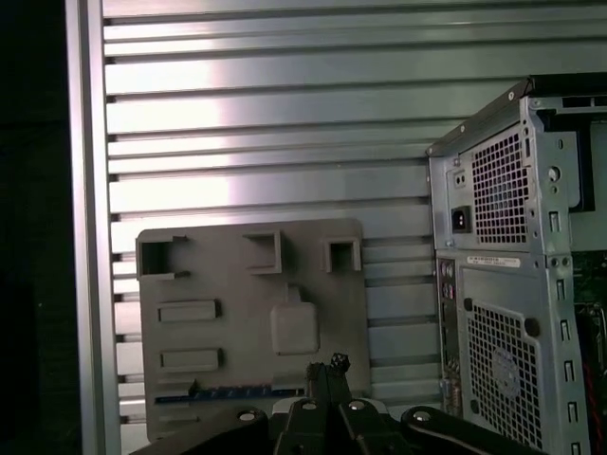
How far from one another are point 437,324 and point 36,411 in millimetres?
1316

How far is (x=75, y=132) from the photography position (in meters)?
0.370

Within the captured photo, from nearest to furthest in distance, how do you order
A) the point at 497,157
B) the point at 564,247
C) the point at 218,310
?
the point at 564,247 → the point at 497,157 → the point at 218,310

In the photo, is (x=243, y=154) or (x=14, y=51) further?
(x=14, y=51)

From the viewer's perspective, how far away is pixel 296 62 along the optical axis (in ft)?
1.245

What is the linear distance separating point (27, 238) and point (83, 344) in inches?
40.69

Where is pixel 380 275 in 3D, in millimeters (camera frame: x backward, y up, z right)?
(-374, -44, 77)

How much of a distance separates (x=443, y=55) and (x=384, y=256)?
0.216 m

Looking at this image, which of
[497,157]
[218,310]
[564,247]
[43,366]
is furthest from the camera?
[43,366]

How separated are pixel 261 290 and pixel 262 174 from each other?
114 mm

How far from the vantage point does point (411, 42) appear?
1.256 ft

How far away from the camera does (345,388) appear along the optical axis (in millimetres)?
138

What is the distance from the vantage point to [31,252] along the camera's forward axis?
116.2cm

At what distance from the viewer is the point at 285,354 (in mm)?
226

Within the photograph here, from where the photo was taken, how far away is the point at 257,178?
0.375 m

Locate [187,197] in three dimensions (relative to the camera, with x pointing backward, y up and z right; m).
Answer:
(-0.373, 0.034, -0.116)

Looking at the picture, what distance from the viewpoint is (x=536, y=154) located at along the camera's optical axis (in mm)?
207

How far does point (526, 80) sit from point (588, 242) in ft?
0.334

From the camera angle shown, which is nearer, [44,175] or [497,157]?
[497,157]

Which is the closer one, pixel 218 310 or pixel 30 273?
pixel 218 310

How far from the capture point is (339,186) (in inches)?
14.83

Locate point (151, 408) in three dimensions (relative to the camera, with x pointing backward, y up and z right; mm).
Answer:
(-357, -169, -146)

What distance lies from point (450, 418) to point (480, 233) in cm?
22.7
